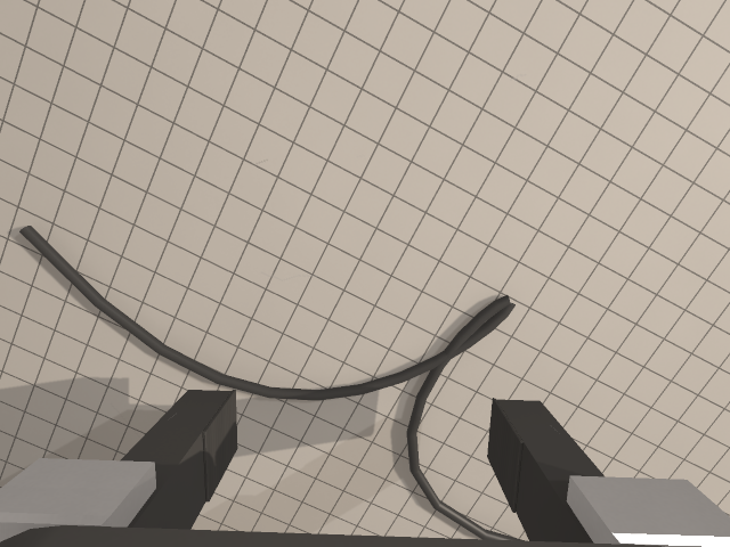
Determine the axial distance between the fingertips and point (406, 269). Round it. Around 0.02m.
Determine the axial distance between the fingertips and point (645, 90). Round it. Around 0.02m.
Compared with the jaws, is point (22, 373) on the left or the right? Left.
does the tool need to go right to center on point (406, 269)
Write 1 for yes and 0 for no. 1
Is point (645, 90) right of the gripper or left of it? Right.
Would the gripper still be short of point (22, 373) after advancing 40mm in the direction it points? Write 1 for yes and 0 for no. 0
